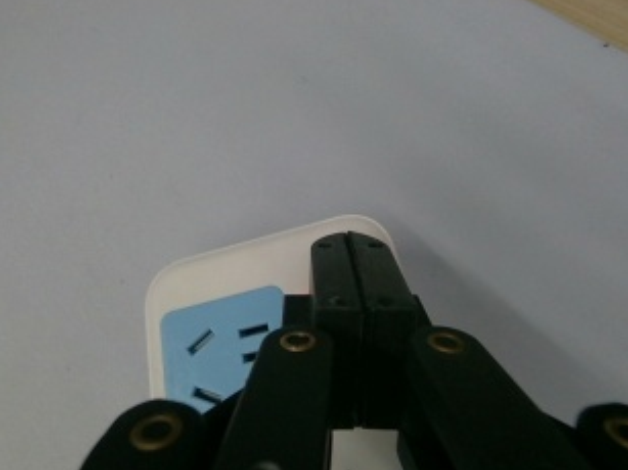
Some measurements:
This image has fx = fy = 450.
Please estimate how far the white power strip at (205, 289) lies from the spot at (68, 309). (Unit: meters) Number only. 0.070
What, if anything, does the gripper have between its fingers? Nothing is visible between its fingers, which are closed together in front of the white outlet unit.
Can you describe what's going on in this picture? A black gripper reaches in from the bottom of the view, over a white, rounded power outlet unit with a light blue socket panel. The unit sits on a plain pale grey or white surface, with soft shadows to the right.
does the spot at (301, 368) exceed 0.2 m in distance from the camera
Return a boolean. False
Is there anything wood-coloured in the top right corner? Yes, a light wood-coloured patch.
